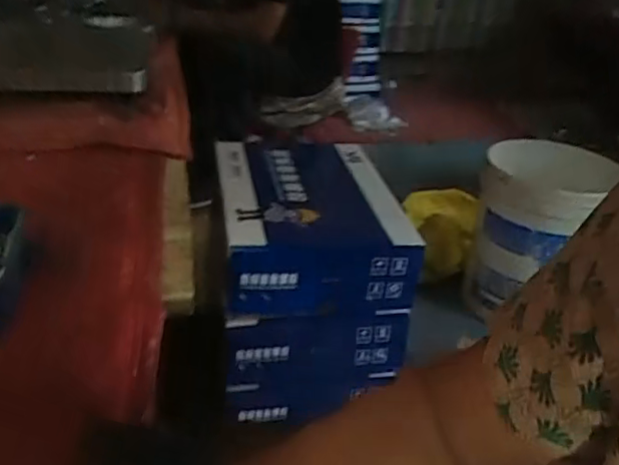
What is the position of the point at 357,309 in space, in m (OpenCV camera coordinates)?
(0.072, 0.116, 0.891)

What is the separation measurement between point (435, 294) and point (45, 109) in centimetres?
88.4

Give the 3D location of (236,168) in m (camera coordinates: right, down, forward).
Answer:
(-0.126, -0.110, 1.022)

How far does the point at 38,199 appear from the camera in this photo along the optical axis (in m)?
0.68

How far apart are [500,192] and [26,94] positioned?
950 millimetres

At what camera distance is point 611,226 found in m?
0.26

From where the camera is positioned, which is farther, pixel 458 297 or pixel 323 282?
pixel 458 297

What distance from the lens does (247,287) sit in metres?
0.83

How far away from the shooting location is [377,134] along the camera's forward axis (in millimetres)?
2431

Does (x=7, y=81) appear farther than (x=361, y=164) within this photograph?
No

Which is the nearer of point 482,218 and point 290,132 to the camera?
point 482,218

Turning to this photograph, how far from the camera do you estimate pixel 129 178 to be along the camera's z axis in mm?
715

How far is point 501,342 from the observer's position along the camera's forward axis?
0.32 metres

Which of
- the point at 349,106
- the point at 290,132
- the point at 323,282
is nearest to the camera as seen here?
the point at 323,282

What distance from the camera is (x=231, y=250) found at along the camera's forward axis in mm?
813

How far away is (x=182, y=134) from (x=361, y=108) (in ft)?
5.81

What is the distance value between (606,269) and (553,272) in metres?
0.05

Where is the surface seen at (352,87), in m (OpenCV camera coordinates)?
(0.182, -0.618, 2.517)

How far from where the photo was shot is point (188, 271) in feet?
2.52

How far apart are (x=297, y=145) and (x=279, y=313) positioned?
39.8 centimetres

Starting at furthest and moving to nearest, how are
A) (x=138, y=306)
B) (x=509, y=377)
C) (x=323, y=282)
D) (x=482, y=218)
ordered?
(x=482, y=218) > (x=323, y=282) > (x=138, y=306) > (x=509, y=377)

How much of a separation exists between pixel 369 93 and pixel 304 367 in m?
1.93

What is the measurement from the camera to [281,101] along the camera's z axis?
161.4 centimetres
